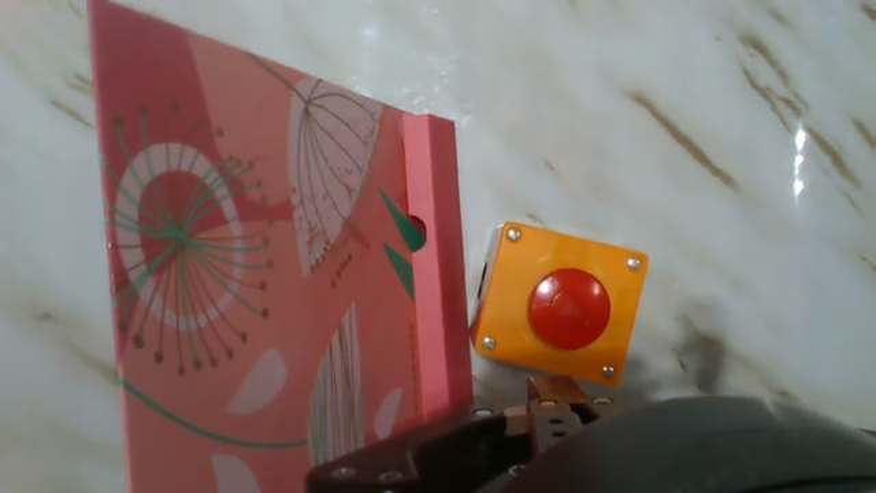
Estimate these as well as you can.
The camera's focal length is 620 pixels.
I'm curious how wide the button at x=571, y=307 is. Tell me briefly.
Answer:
Probably around 38 millimetres.
